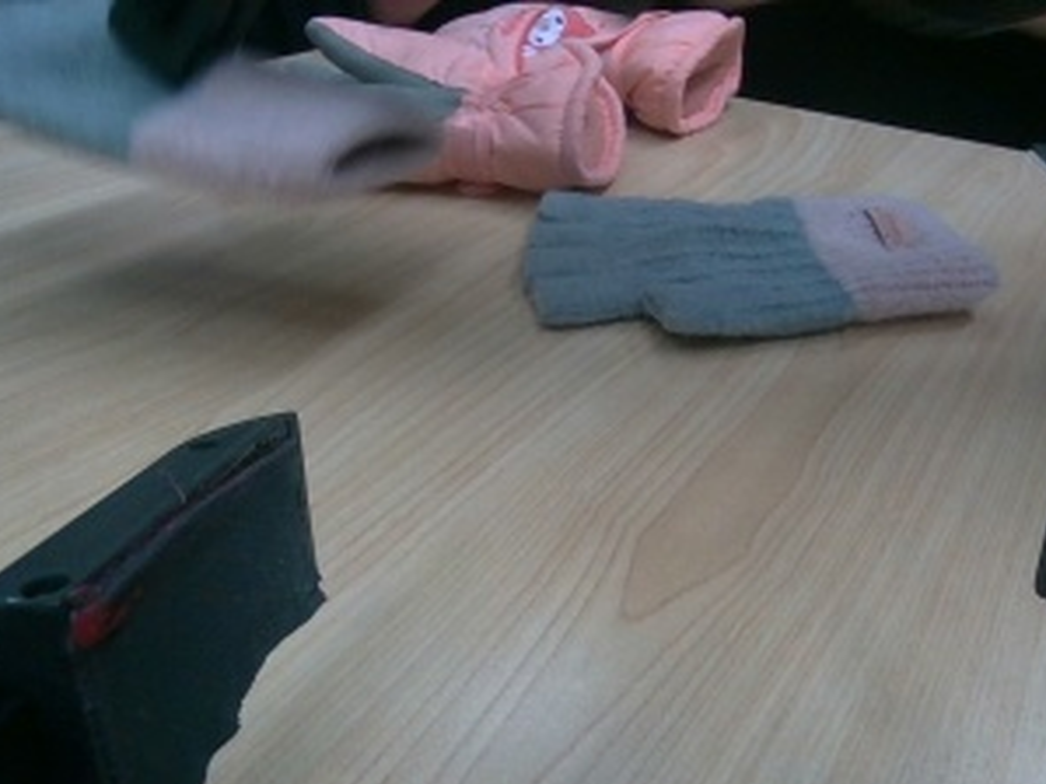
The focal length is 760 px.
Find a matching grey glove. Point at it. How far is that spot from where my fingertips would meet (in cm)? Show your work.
Where the fingertips would meet: pixel (670, 471), depth ≈ 11.4 cm
Matching grey glove: pixel (739, 264), depth ≈ 26.4 cm
Forward = object depth - fingertip depth = 26.4 - 11.4 = 15.0 cm
Right of the fingertips ≈ 3.7 cm
Down from the fingertips ≈ -6.2 cm
Straight-line distance = √(forward² + right² + down²) = √(15.0² + 3.7² + (-6.2)²) = 16.6 cm
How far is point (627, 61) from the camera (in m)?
0.39
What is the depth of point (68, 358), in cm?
23.4
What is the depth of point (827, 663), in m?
0.15
